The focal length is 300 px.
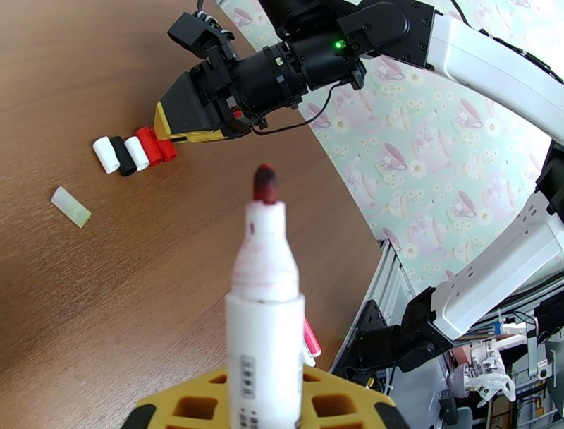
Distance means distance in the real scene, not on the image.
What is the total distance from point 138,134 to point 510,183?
66.1cm

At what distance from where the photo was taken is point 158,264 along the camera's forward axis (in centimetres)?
24.3

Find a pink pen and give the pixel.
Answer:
(310, 339)

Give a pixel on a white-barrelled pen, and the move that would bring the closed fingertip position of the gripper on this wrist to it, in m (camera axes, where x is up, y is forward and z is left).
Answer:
[264,331], offset (0.030, -0.043, 0.003)

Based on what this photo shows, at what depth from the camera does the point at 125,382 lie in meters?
0.18

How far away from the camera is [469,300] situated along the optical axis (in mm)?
258

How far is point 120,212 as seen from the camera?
234 millimetres

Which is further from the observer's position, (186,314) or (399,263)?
(399,263)

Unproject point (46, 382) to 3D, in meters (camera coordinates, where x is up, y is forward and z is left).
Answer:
(-0.111, 0.135, 0.154)

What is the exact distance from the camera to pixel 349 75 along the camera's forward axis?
23.2 centimetres

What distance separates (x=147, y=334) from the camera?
0.690ft

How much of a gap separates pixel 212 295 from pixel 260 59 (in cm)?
21.8

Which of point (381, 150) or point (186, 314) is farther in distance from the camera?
point (381, 150)

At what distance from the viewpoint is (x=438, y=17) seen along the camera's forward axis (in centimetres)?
15.5

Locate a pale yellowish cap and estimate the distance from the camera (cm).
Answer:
(71, 207), 19.4 cm

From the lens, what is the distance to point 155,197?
26.5 cm

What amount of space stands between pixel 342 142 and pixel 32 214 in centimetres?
58.6

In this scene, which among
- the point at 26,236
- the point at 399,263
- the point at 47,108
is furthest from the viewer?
the point at 399,263

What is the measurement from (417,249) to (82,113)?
2.177 ft

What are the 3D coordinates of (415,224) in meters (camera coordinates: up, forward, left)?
(-0.003, 0.596, -0.324)
